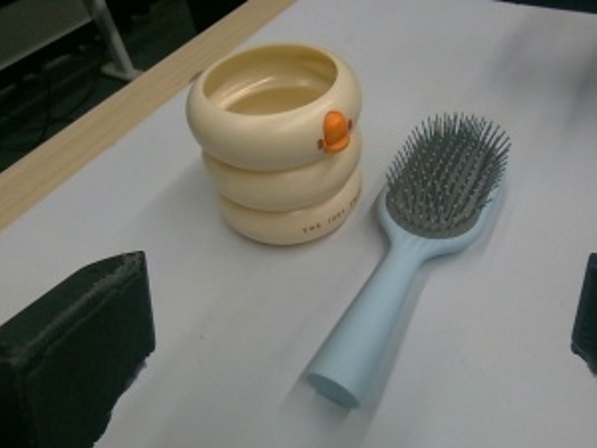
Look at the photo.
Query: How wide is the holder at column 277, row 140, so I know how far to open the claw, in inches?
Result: Close to 3.7 inches.
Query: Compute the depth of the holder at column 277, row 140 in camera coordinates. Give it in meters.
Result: 0.227 meters.
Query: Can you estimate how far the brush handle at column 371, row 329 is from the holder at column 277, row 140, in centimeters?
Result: Estimated: 11.0 centimeters.
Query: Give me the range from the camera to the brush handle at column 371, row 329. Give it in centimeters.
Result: 22.6 centimeters, roughly.
